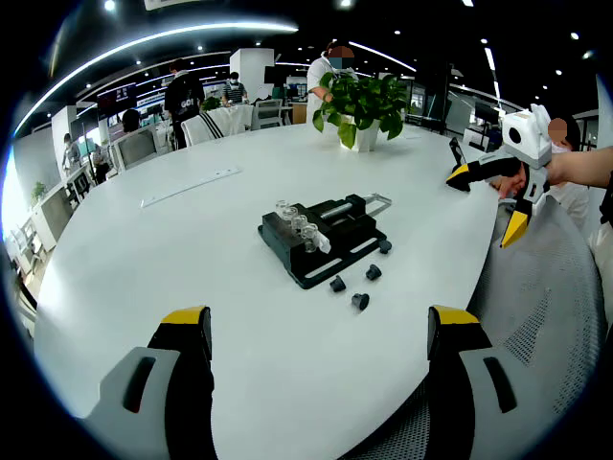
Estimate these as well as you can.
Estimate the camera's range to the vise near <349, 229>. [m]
0.279 m

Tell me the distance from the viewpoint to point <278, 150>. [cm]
69.8 cm

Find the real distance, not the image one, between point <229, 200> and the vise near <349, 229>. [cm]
26.2 cm

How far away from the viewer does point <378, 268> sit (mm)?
233 mm

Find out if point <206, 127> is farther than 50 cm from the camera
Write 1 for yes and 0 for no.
1

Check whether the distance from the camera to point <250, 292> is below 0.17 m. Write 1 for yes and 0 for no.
0

